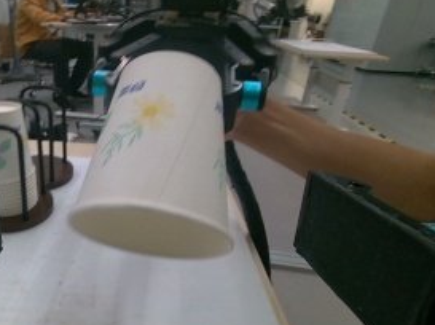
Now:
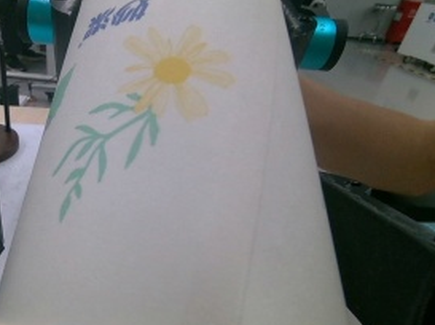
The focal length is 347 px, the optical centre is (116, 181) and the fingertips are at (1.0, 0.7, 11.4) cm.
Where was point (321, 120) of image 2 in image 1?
[320, 149]
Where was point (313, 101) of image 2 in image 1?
[310, 134]
